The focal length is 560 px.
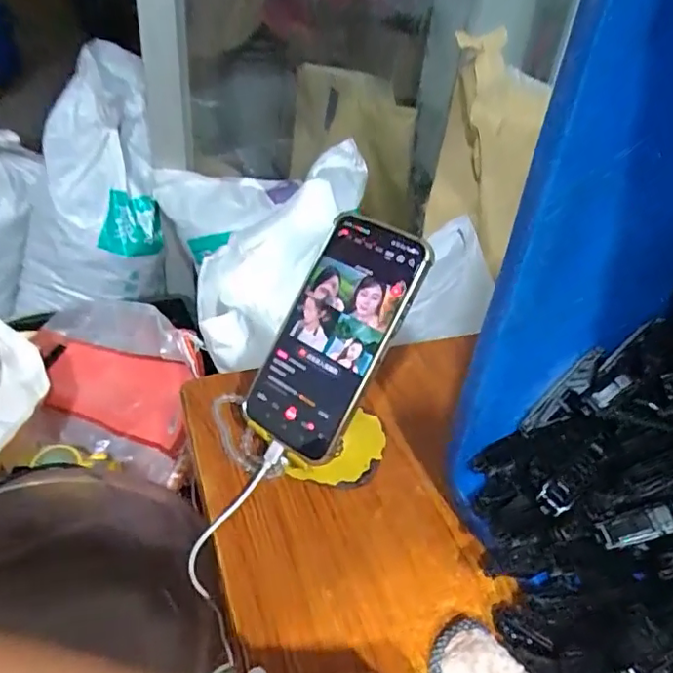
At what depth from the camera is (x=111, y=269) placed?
1068 millimetres

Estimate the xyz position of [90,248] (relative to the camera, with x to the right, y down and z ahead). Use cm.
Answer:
(-46.4, -16.6, 105.2)

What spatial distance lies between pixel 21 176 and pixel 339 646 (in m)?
1.168

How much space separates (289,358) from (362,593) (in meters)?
0.163

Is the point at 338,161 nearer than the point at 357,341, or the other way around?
the point at 357,341

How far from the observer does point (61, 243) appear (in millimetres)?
1045

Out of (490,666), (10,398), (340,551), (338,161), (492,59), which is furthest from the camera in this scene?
(338,161)

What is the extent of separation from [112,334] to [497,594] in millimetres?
745

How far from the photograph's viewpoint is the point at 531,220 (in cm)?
29.1

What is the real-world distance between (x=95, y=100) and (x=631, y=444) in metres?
1.090

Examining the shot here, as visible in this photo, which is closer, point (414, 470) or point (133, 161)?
point (414, 470)

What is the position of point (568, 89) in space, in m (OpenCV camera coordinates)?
(0.104, -0.111, 0.252)

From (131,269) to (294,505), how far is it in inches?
32.08

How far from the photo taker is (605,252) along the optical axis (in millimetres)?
335

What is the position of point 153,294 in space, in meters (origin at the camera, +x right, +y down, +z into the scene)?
(-0.369, -0.085, 1.124)

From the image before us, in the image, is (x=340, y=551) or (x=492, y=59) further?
(x=492, y=59)

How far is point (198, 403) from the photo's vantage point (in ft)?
1.509

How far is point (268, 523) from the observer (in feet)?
1.264

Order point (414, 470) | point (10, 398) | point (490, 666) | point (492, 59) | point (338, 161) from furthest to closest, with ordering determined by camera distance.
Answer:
point (338, 161)
point (492, 59)
point (10, 398)
point (414, 470)
point (490, 666)

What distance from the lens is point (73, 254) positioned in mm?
1054

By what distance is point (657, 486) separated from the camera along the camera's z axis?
343 mm

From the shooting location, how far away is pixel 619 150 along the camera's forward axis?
11.30 inches

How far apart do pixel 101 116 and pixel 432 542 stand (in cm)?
104.4
